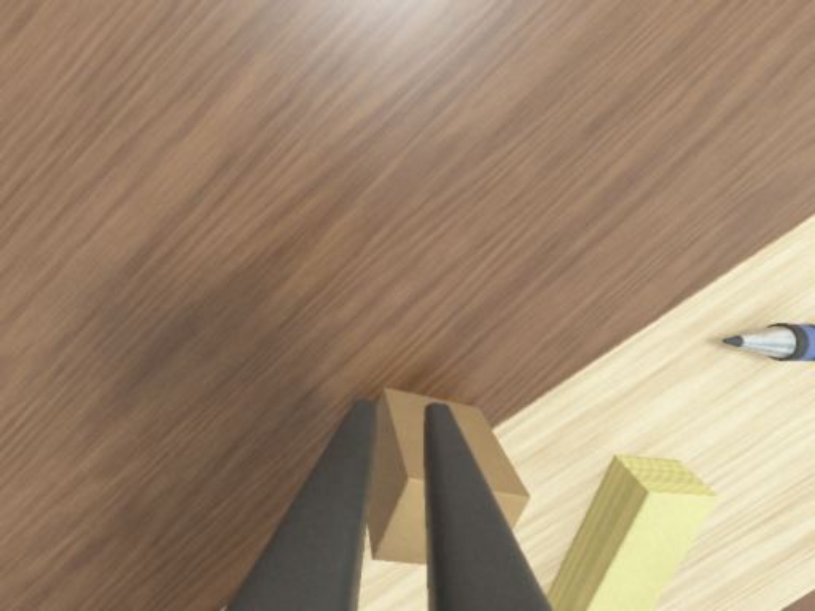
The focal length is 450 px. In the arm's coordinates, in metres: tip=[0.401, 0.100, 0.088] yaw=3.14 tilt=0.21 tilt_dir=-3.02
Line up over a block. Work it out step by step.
Block: at (405, 474)
Spot straight below the gripper: (369, 316)
Gap right in the picture ≈ 0.005 m
Gap up in the picture ≈ -0.032 m
Picture right, in the arm's axes = (cos(yaw), sin(yaw)) = (cos(3.14), sin(3.14)) = (-1.000, 0.002)
Picture up, in the arm's axes = (-sin(yaw), cos(yaw)) = (-0.002, -1.000)
Move = gap right * picture right + gap up * picture up = 0.005 * (-1.000, 0.002) + (-0.032) * (-0.002, -1.000) = (-0.005, 0.032) m
Goal = tip + move = (0.401, 0.100) + (-0.005, 0.032) = (0.396, 0.132) m
Distance to move = sqrt((-0.005)^2 + 0.032^2) = 0.032 m
Lined up before moving (within 0.02 m)? 0.032 >= 0.02, so no
